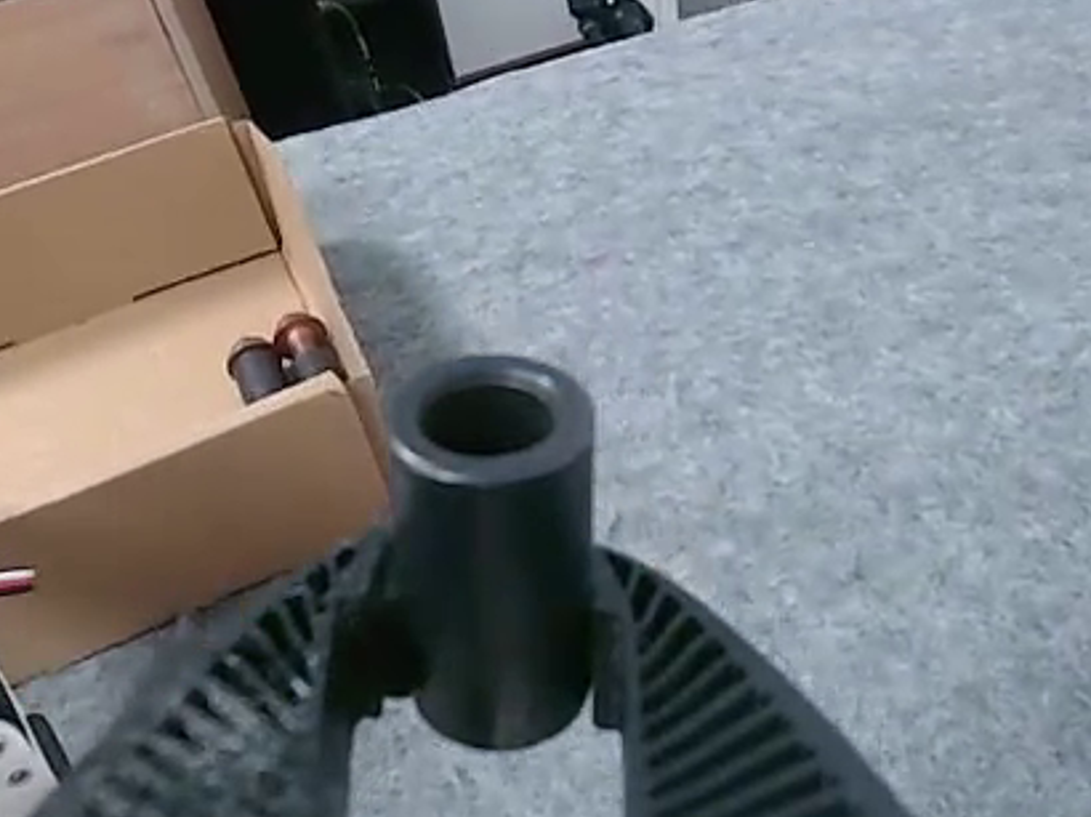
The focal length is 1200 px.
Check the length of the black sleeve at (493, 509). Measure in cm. 4.3 cm
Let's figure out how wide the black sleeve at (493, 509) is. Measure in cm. 2.0 cm
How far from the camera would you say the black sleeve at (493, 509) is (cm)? 11.1 cm
